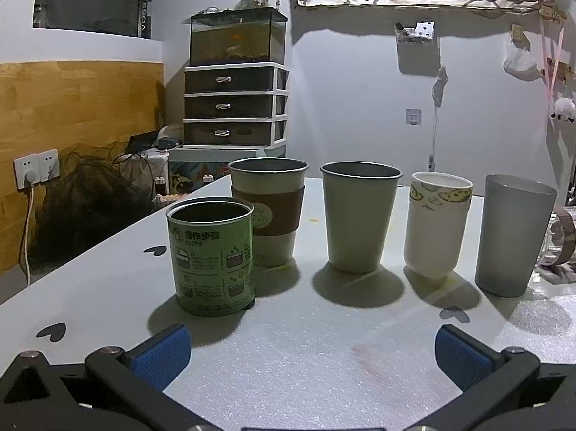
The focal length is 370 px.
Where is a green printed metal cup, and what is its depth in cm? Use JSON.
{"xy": [210, 231], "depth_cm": 27.4}
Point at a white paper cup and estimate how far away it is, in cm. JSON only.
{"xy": [438, 209], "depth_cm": 33.7}
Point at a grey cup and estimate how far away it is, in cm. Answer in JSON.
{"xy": [516, 213], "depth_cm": 30.6}
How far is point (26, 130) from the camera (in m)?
0.76
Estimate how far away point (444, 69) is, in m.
1.15
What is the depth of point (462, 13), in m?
1.05
